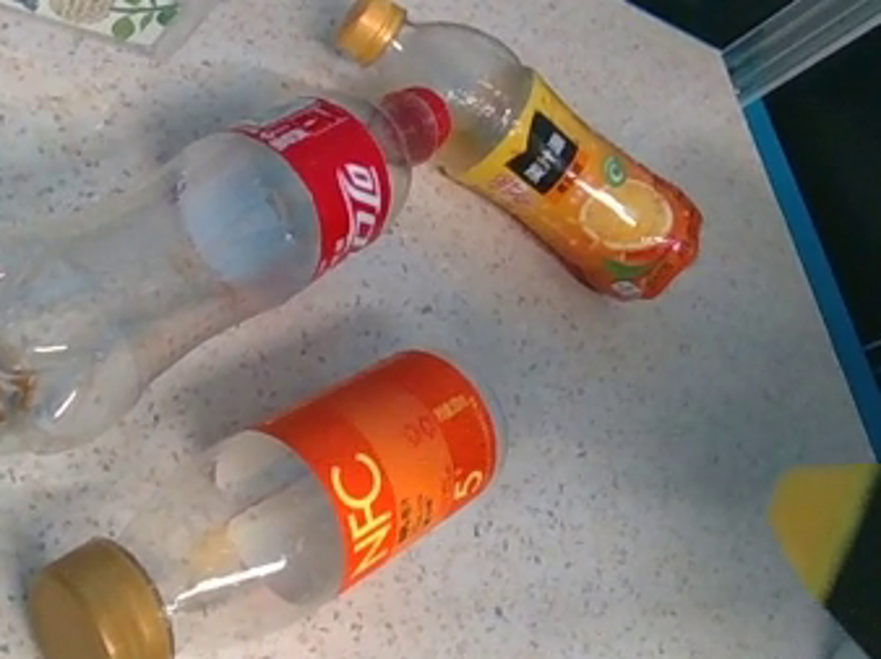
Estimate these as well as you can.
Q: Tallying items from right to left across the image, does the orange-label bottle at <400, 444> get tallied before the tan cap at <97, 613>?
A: yes
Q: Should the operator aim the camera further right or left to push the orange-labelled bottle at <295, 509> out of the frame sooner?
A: right
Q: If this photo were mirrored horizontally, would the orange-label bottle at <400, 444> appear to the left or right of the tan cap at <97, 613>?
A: left
